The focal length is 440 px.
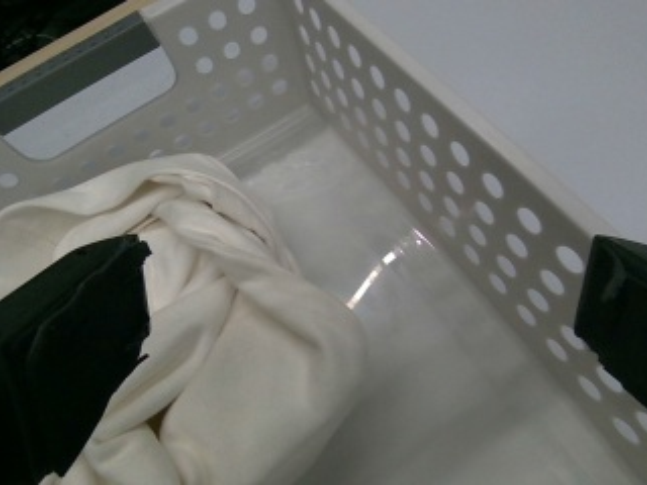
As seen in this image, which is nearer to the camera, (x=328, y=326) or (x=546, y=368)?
(x=328, y=326)

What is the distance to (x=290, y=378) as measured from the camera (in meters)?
0.139

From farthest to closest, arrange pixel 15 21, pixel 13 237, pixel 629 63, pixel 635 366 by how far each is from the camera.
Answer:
pixel 15 21
pixel 629 63
pixel 13 237
pixel 635 366

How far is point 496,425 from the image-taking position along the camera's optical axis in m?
0.162

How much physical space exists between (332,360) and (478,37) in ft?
0.692

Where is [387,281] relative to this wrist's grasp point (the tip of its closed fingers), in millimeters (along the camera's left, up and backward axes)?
(-17, -15, -84)

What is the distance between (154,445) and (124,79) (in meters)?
0.172

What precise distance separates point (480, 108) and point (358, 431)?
17.0cm

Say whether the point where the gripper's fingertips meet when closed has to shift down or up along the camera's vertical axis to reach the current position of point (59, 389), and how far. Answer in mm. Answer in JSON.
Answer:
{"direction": "down", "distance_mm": 19}

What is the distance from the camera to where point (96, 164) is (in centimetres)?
21.3

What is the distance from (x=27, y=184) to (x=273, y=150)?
0.388 ft

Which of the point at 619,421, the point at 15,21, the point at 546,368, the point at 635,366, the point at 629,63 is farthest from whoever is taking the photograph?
the point at 15,21

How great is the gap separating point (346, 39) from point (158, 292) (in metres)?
0.120

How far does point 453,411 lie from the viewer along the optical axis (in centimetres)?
16.7

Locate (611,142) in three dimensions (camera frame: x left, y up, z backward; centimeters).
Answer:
(-13.7, 4.7, -20.4)

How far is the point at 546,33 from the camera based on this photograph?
0.791 ft

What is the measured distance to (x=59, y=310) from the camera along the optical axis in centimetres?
6.5

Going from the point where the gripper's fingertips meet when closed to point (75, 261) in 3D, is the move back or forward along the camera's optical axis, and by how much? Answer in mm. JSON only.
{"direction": "back", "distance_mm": 34}

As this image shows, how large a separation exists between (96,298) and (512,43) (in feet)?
0.831

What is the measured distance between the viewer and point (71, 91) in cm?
18.6

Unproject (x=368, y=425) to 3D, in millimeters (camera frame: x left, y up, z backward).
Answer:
(-18, -72, -171)

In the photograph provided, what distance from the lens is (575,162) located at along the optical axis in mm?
204

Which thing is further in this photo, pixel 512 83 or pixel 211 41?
pixel 512 83

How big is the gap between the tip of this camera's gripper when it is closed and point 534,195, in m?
0.047

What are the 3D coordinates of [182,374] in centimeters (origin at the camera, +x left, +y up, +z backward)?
(4.6, -4.4, -14.5)

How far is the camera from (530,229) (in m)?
0.126

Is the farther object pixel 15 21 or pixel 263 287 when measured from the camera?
pixel 15 21
